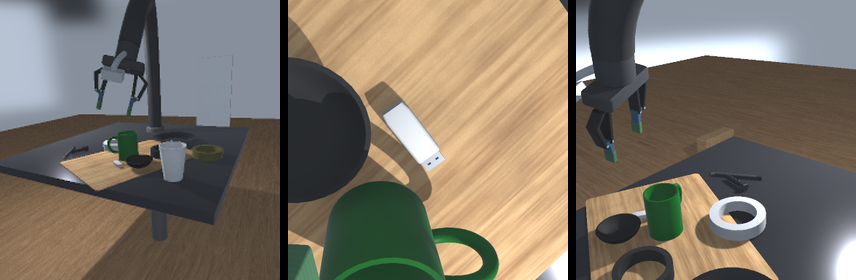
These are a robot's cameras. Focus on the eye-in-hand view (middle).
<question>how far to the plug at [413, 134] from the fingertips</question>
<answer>~154 millimeters.</answer>
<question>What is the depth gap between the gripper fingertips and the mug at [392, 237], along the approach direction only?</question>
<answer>~73 millimeters.</answer>
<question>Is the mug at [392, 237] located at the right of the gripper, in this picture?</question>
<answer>No.</answer>
